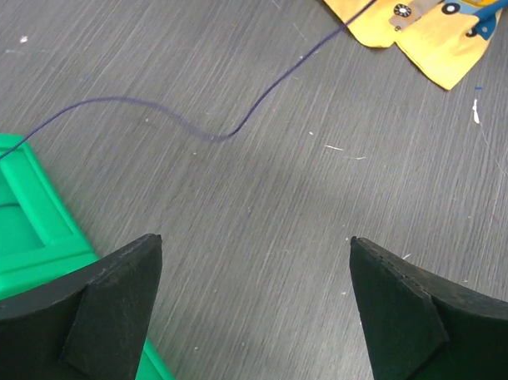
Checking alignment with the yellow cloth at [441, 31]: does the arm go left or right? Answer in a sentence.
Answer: Compared with the jaws, the yellow cloth at [441, 31] is off to the right.
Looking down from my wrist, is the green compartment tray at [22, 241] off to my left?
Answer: Yes.
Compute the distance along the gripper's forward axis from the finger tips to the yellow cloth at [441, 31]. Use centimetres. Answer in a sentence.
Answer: Along the gripper's pointing direction, the yellow cloth at [441, 31] lies ahead of the fingertips by 29 cm.
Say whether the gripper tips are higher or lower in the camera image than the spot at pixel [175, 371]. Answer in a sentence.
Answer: In the camera image, the gripper tips appear higher than the spot at pixel [175, 371].
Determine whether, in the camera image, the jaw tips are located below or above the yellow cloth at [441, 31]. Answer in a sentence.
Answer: The jaw tips appear below the yellow cloth at [441, 31] in the camera image.
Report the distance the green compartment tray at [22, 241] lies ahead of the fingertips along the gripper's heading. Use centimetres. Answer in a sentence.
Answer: The forward distance from the fingertips along the gripper's axis to the green compartment tray at [22, 241] is 8 cm.
